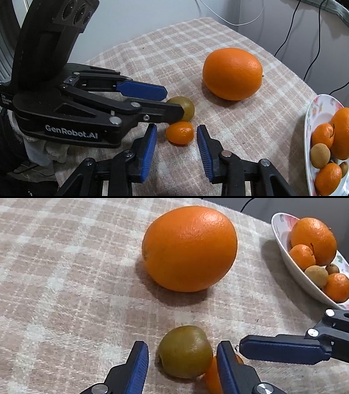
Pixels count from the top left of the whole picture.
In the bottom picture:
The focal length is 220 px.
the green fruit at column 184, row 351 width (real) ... 3.3 cm.
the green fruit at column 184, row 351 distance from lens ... 12.1 cm.
